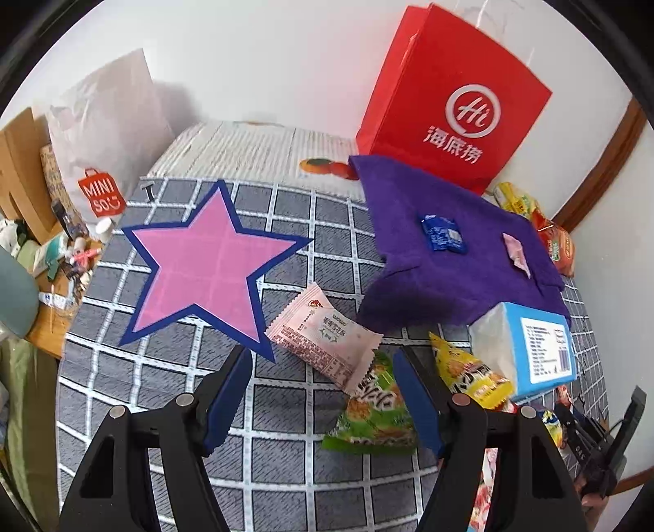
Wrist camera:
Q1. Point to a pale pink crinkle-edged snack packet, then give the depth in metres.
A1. (324, 337), 0.176 m

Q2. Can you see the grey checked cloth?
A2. yep

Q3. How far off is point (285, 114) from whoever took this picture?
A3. Maybe 0.350 m.

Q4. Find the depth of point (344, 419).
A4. Approximately 0.150 m.

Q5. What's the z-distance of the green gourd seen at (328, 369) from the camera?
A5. No green gourd in view, so I can't say.

